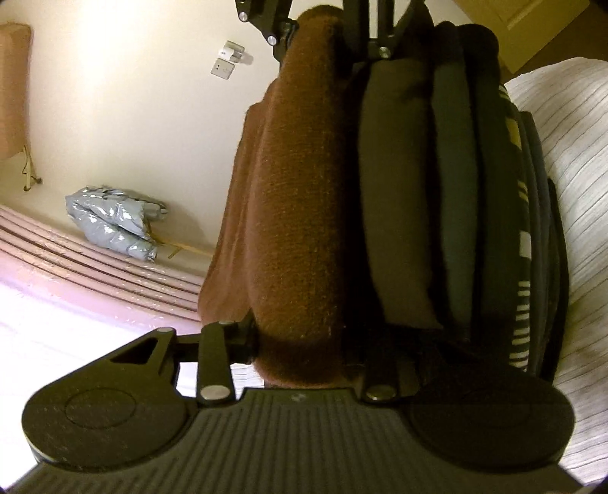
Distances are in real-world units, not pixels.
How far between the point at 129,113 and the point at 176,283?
0.995 m

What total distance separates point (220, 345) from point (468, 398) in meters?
0.076

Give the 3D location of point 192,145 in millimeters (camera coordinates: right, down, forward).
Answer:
(-550, -511, 1228)

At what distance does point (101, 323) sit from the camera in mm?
1257

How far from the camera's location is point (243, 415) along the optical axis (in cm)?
5.5

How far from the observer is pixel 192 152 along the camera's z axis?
4.129ft

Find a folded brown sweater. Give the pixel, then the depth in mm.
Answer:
[300, 213], 108 mm

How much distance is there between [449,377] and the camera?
6.4 cm

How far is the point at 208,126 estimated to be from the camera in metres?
1.158

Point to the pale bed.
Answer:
(570, 152)

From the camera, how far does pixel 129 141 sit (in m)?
1.133

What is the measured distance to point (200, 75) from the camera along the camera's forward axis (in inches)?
37.64

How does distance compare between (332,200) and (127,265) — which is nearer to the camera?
(332,200)

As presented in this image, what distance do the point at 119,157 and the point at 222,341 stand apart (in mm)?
1542

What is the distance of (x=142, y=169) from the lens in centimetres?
127.6

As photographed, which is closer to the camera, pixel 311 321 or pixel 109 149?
pixel 311 321

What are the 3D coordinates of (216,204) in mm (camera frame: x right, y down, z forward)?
(-511, -264, 1541)

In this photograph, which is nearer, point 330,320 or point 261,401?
point 261,401

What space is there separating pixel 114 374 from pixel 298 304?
0.070 meters
